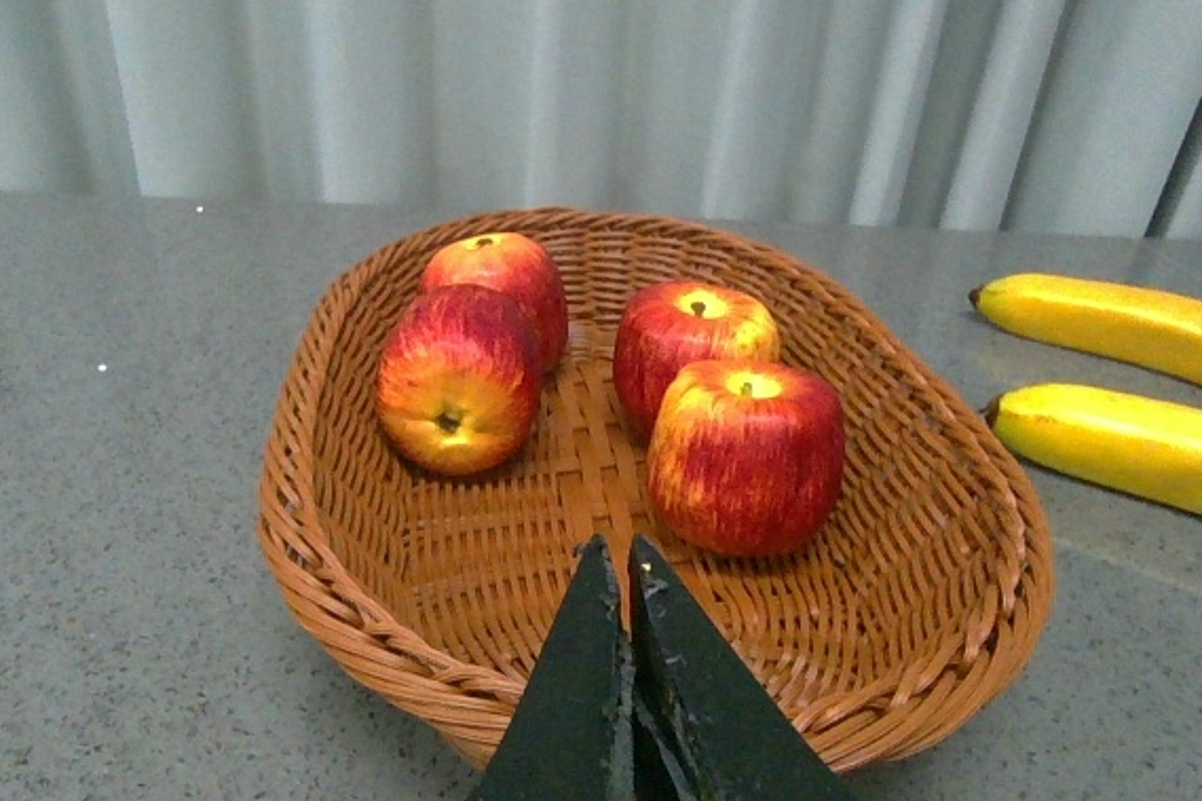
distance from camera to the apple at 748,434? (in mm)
271 mm.

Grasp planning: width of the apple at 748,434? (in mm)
64 mm.

